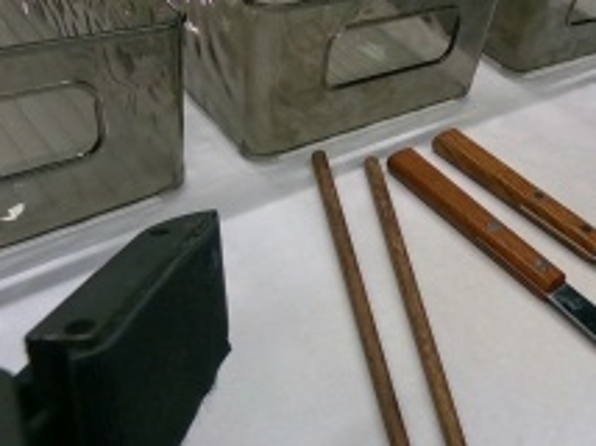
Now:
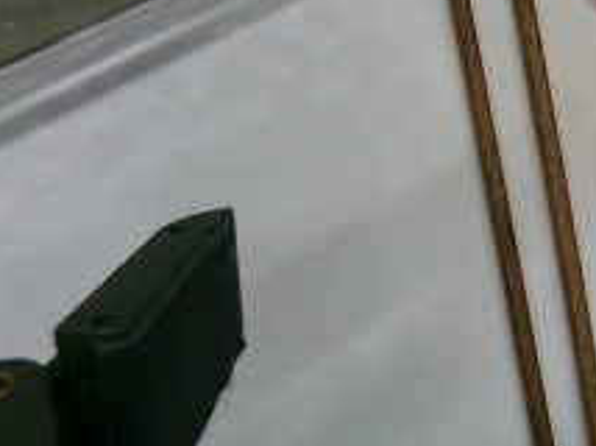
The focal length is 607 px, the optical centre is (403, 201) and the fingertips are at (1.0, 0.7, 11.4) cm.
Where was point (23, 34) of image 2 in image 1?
out of view
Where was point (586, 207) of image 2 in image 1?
[460, 380]
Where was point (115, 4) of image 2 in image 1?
[32, 229]
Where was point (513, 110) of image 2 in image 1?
[389, 306]
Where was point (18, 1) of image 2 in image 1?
out of view
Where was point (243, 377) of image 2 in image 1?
out of view
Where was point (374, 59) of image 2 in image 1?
[266, 272]
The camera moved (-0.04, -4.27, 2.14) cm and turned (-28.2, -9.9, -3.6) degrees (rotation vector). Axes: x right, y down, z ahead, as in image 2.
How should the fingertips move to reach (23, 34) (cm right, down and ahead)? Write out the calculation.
In image 1: out of view, so can't triangulate
Depth ≈ 17.8 cm
Right of the camera ≈ -11.3 cm
Down from the camera ≈ -4.9 cm
From the fingertips = (right, down, depth) - fingertips = (-11.3, -4.9, 17.8) - (1.0, 0.7, 11.4) = (-12.3, -5.6, 6.4) cm
Is that point where the fingertips would close? no
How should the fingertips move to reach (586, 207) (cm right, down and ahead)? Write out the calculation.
In image 1: (460, 380)
Lens distortion: small
With the camera's turn undone = (460, 380) rotated by (28.2, 9.9, 3.6) degrees = (566, 81)
Disparity in y = 81 - 207 = -126 px
Pixels from centre = 81 - 201 = -120 px
Depth = (focal length × move down - pixels from centre × move ahead) / disparity = (607 × (-4.27) - (-120) × 2.14) / (-126) = (-2591.89 - (-256.8)) / (-126) = -2335.09 / (-126) = 18.5 cm
Right of the camera = (x - centre x) × depth / focal length = (586 - 403) × 18.5 / 607 = 5.6 cm
Down from the camera = (y - centre y) × depth / focal length = (207 - 201) × 18.5 / 607 = 0.2 cm
From the fingertips = (right, down, depth) - fingertips = (5.6, 0.2, 18.5) - (1.0, 0.7, 11.4) = (4.6, -0.5, 7.1) cm
Is that point where the fingertips would close? no
